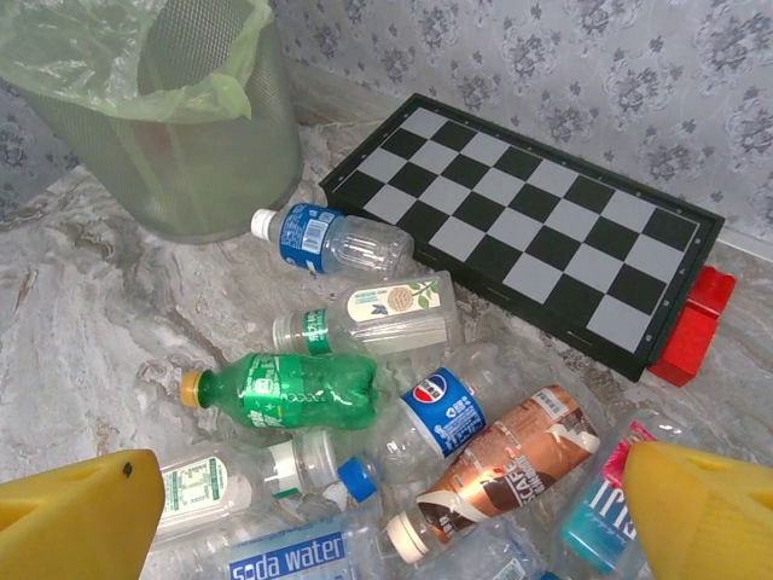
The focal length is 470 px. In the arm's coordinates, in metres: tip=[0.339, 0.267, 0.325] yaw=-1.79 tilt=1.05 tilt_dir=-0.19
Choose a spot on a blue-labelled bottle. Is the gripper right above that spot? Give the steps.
Blue-labelled bottle: at (446, 412)
Going straight down, the gripper lands at: (419, 575)
Error right in the image ≈ 0.026 m
Error up in the image ≈ 0.100 m
Image right, in the arm's axes = (cos(yaw), sin(yaw)) = (cos(-1.79), sin(-1.79)) = (-0.217, -0.976)
Image up, in the arm's axes = (-sin(yaw), cos(yaw)) = (0.976, -0.217)
Move = error right * image right + error up * image up = 0.026 * (-0.217, -0.976) + 0.100 * (0.976, -0.217) = (0.092, -0.047) m
Target = tip + move = (0.339, 0.267) + (0.092, -0.047) = (0.431, 0.220) m
Length of the move = sqrt(0.092^2 + (-0.047)^2) = 0.103 m
Lined up (within 0.02 m)? 0.103 >= 0.02, so no
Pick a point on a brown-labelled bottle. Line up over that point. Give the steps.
Brown-labelled bottle: at (507, 464)
Going straight down, the gripper lands at: (419, 575)
Error right in the image ≈ 0.065 m
Error up in the image ≈ 0.062 m
Image right, in the arm's axes = (cos(yaw), sin(yaw)) = (cos(-1.79), sin(-1.79)) = (-0.217, -0.976)
Image up, in the arm's axes = (-sin(yaw), cos(yaw)) = (0.976, -0.217)
Move = error right * image right + error up * image up = 0.065 * (-0.217, -0.976) + 0.062 * (0.976, -0.217) = (0.046, -0.077) m
Target = tip + move = (0.339, 0.267) + (0.046, -0.077) = (0.385, 0.190) m
Length of the move = sqrt(0.046^2 + (-0.077)^2) = 0.090 m
Already lined up (within 0.02 m)? 0.090 >= 0.02, so no
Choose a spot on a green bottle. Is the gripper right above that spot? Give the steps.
Green bottle: at (291, 389)
Going straight down, the gripper lands at: (419, 575)
Error right in the image ≈ -0.092 m
Error up in the image ≈ 0.122 m
Image right, in the arm's axes = (cos(yaw), sin(yaw)) = (cos(-1.79), sin(-1.79)) = (-0.217, -0.976)
Image up, in the arm's axes = (-sin(yaw), cos(yaw)) = (0.976, -0.217)
Move = error right * image right + error up * image up = -0.092 * (-0.217, -0.976) + 0.122 * (0.976, -0.217) = (0.139, 0.063) m
Target = tip + move = (0.339, 0.267) + (0.139, 0.063) = (0.478, 0.330) m
Length of the move = sqrt(0.139^2 + 0.063^2) = 0.153 m
Lined up (within 0.02 m)? 0.153 >= 0.02, so no
